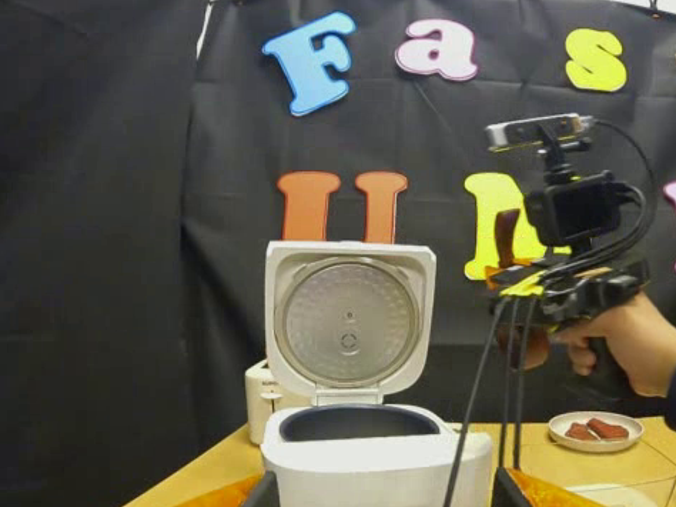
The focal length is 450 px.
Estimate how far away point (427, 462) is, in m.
0.357
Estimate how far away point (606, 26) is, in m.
1.058
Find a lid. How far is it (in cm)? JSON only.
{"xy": [345, 289], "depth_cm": 58.3}
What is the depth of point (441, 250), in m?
1.076
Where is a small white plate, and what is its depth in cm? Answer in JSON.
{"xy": [574, 417], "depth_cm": 89.2}
